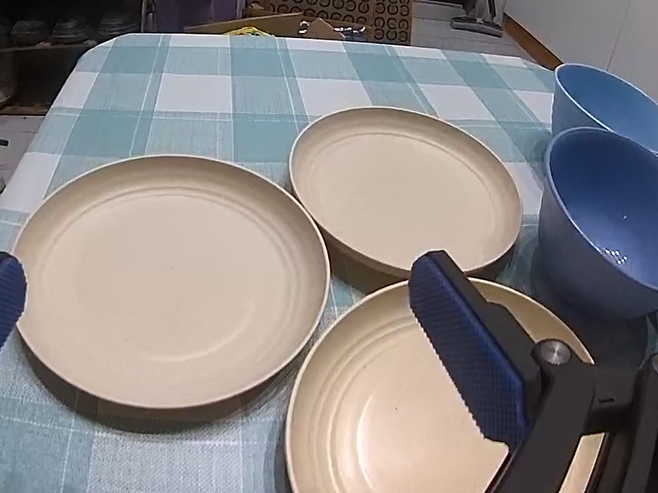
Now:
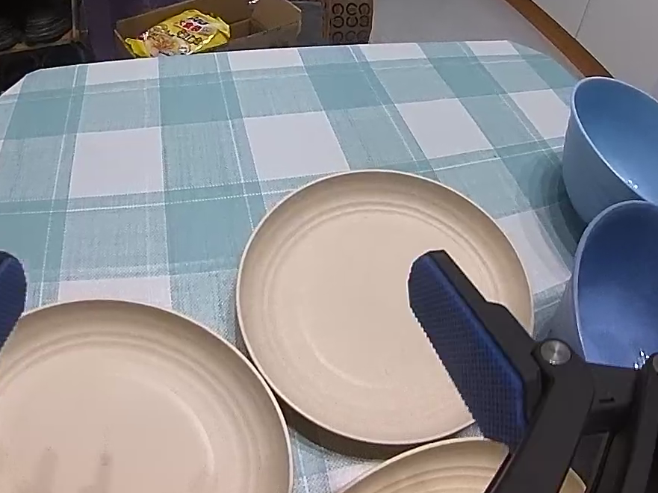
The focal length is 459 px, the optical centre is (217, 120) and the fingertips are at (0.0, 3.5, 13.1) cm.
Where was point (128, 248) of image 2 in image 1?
[201, 143]
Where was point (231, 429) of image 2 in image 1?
[279, 259]
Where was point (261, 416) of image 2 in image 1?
[305, 251]
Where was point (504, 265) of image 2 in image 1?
[499, 182]
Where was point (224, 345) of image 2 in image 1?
[280, 193]
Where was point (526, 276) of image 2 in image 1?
[516, 187]
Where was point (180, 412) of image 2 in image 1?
[236, 247]
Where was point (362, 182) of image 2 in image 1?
[387, 117]
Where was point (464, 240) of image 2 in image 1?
[467, 167]
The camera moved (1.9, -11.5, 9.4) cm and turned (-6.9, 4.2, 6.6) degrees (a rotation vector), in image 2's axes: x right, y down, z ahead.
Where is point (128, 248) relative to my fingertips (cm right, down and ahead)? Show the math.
Same point in image 1: (201, 143)
Lens distortion: small
Corrected for the turn = (201, 143) rotated by (6.9, -4.2, -6.6) degrees = (167, 91)
Disparity in y = 91 - 248 = -157 px
Pixels from centre = 91 - 120 = -29 px
Depth = (focal length * move down - pixels from centre * move ahead) / disparity = (459 * (-11.5) - (-29) * 9.4) / (-157) = (-5278.5 - (-272.6)) / (-157) = -5005.9 / (-157) = 31.9 cm
Right of the camera: about -6.4 cm
Down from the camera: about 9.3 cm
From the fingertips = (right, down, depth) - fingertips = (-6.4, 9.3, 31.9) - (0.0, 3.5, 13.1) = (-6.4, 5.8, 18.8) cm
Between the fingers? no
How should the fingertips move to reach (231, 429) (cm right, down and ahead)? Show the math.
Same point in image 1: (279, 259)
Lens distortion: too large to triangulate
Depth: about 20.7 cm
Right of the camera: about 0.8 cm
Down from the camera: about 16.6 cm
From the fingertips = (right, down, depth) - fingertips = (0.8, 16.6, 20.7) - (0.0, 3.5, 13.1) = (0.8, 13.1, 7.6) cm
Between the fingers? no
